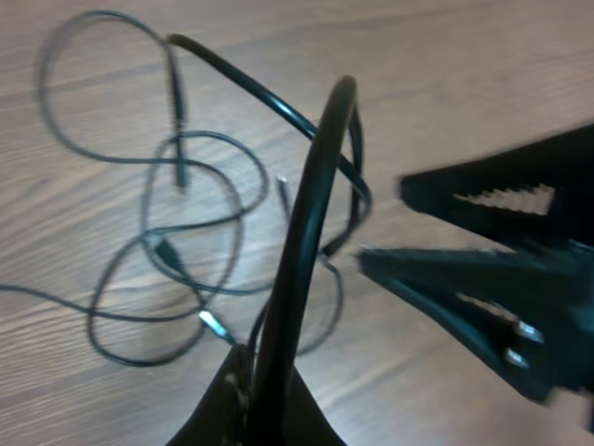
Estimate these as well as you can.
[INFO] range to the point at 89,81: 15.7 inches.
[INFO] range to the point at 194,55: 16.8 inches.
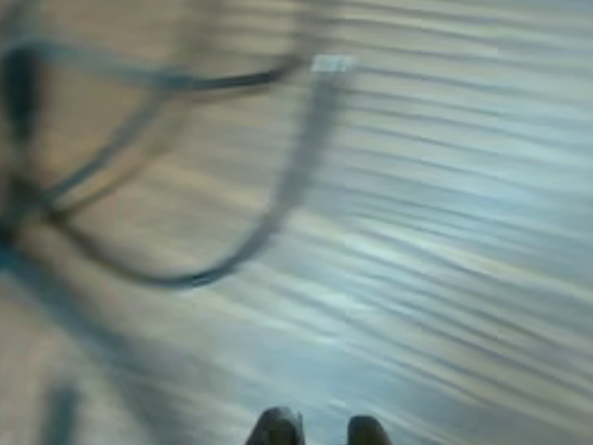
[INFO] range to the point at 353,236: 12.1 inches.
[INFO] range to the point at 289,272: 12.3 inches.
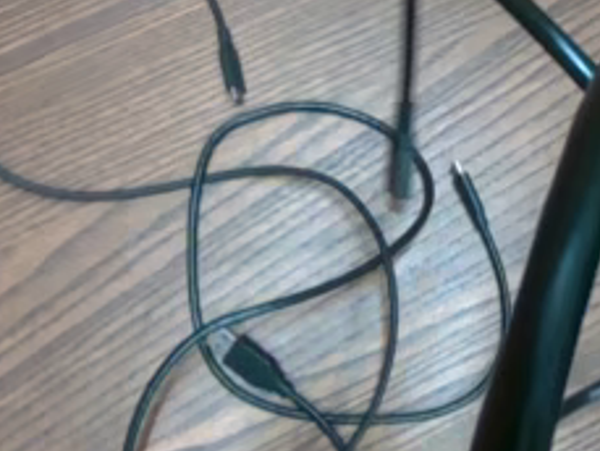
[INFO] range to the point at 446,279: 16.9 inches.
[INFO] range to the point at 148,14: 18.3 inches.
